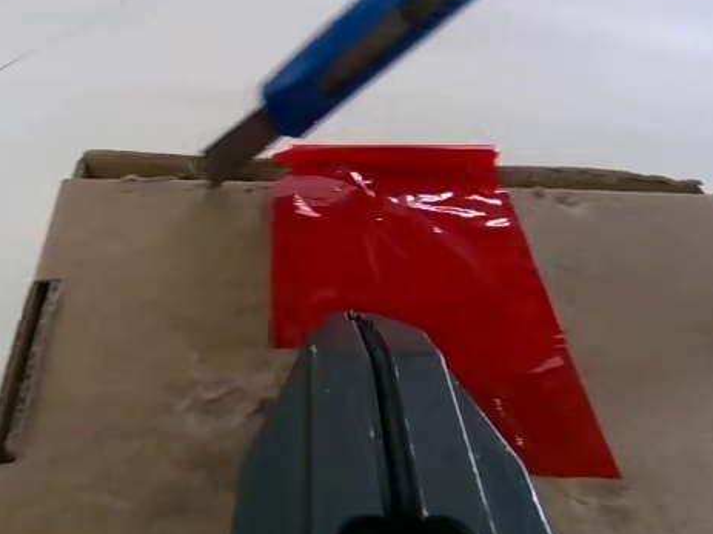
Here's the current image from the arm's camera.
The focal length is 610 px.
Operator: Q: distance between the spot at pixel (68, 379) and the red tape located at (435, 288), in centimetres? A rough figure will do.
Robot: 7
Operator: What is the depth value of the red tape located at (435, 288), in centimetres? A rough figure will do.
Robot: 11
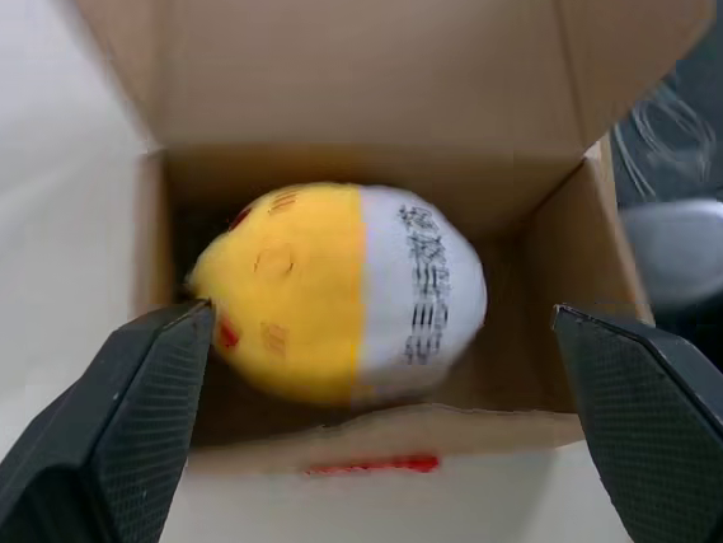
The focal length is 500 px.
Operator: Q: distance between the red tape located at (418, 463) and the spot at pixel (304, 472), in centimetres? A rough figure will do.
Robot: 4
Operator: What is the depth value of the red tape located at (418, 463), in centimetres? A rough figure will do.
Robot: 18
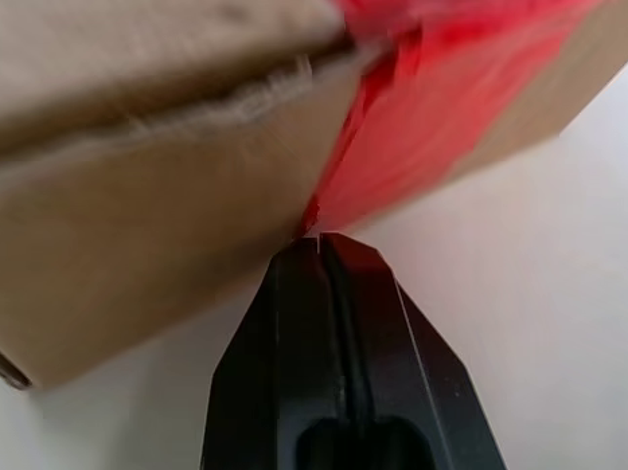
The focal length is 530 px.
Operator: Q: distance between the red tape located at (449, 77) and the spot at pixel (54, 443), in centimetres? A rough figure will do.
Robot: 8
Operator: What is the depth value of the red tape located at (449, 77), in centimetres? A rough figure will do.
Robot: 7
